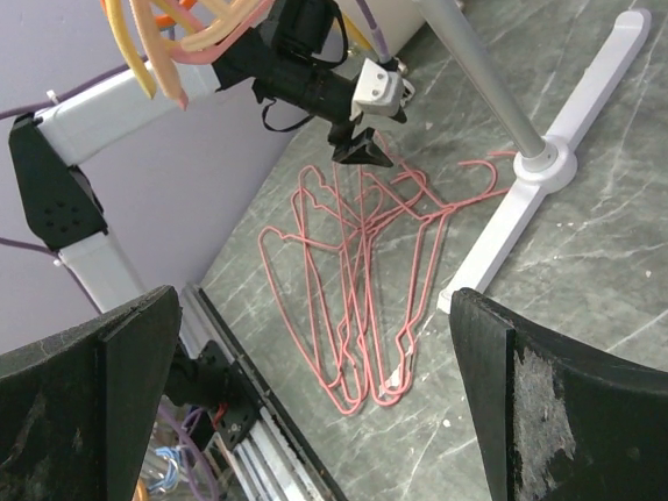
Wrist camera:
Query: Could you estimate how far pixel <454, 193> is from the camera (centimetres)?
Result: 56.4 centimetres.
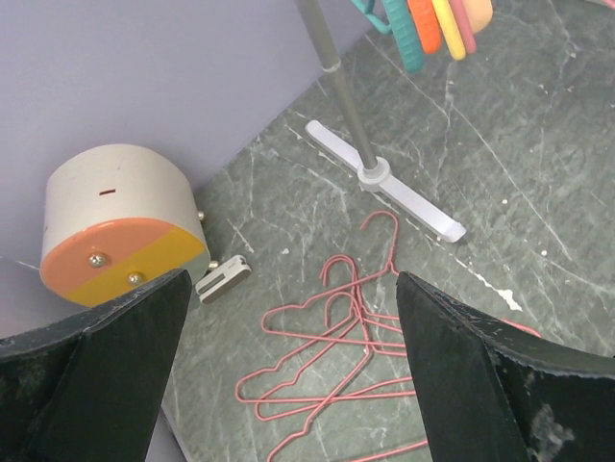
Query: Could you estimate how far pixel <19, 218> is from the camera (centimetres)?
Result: 62.5 centimetres.
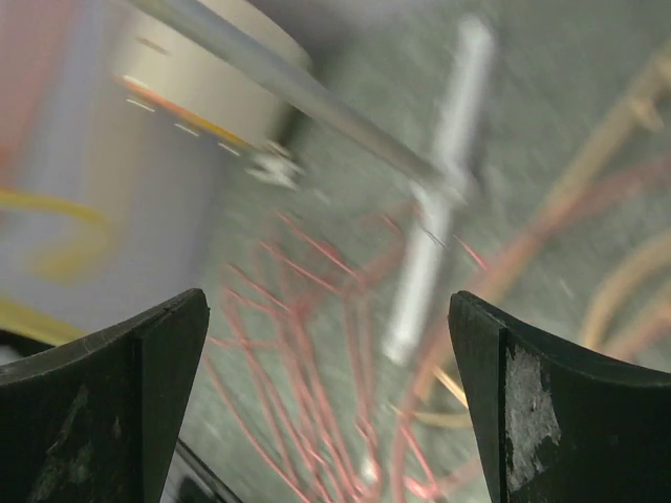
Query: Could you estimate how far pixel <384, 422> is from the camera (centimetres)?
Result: 43.0 centimetres.
